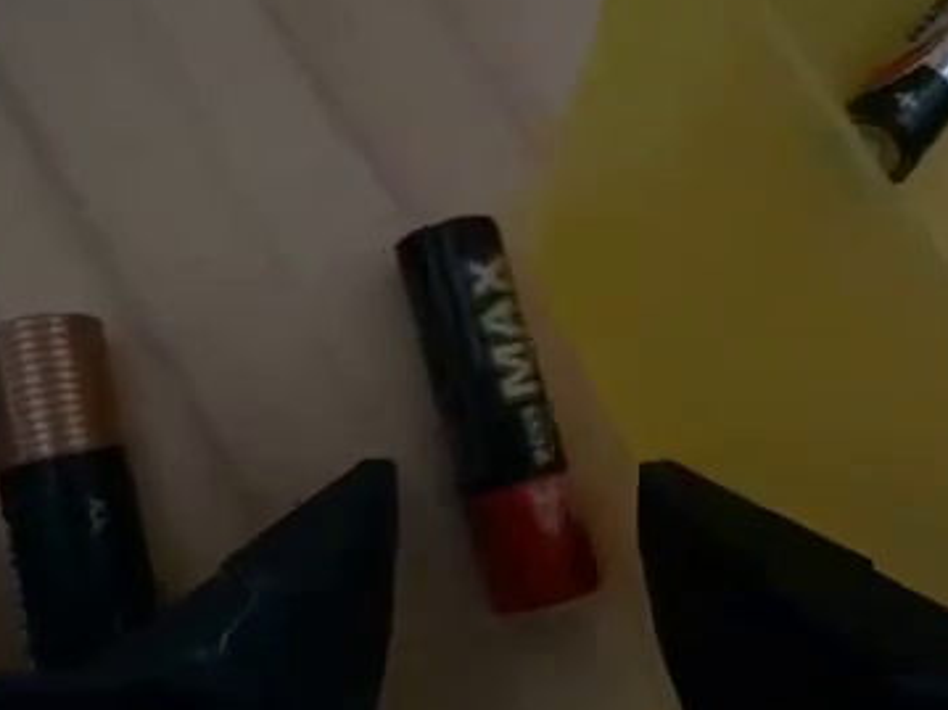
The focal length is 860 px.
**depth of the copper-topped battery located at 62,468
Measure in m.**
The copper-topped battery located at 62,468 sits about 0.094 meters away.

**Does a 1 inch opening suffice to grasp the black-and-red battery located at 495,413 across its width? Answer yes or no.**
Yes

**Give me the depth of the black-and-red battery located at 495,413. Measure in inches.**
4.1 inches or so.

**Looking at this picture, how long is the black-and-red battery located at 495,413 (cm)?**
It's 4.9 centimeters long.

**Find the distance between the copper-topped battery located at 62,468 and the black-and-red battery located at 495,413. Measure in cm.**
Somewhere around 5.0 centimeters.

